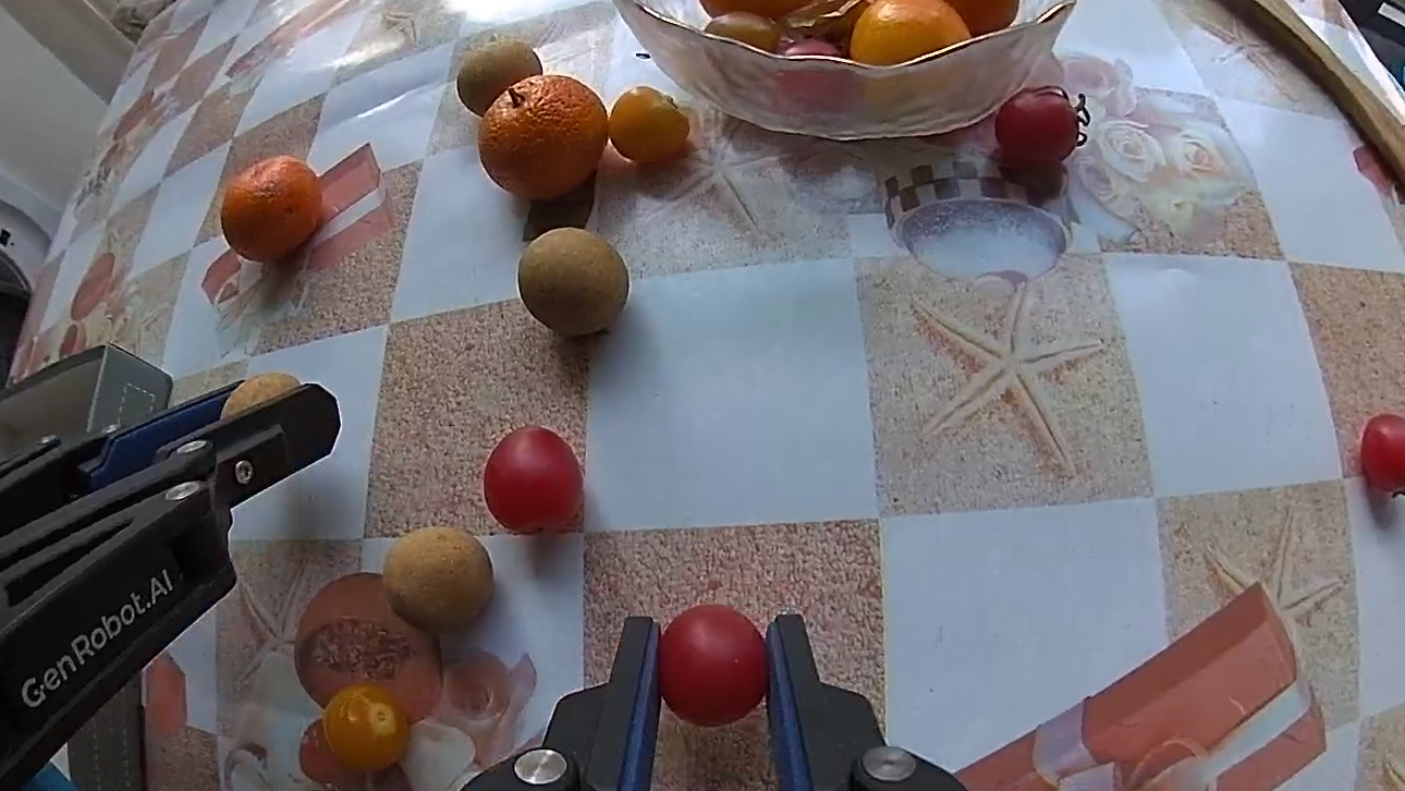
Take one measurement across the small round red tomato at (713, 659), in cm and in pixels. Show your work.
Real size ≈ 2.2 cm
Opposite edges: (713, 604), (713, 727)
Apparent size = 727 − 604 = 123 px
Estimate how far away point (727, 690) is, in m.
0.107
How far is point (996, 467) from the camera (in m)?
0.137
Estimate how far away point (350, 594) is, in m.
0.160
